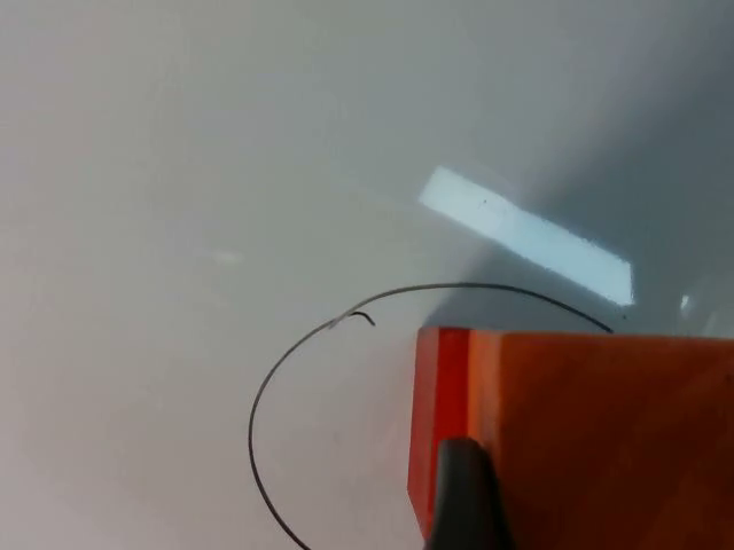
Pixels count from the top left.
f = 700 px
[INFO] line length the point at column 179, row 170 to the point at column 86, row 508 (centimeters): 10.4
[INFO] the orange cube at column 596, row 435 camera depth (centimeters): 10.9
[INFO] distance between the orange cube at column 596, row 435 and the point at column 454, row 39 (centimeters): 14.7
